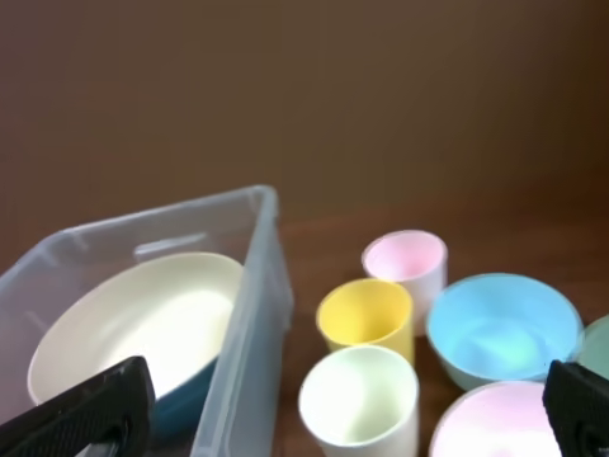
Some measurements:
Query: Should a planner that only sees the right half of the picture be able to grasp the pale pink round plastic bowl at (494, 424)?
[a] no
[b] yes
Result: b
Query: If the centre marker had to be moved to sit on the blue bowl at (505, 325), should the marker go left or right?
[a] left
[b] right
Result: b
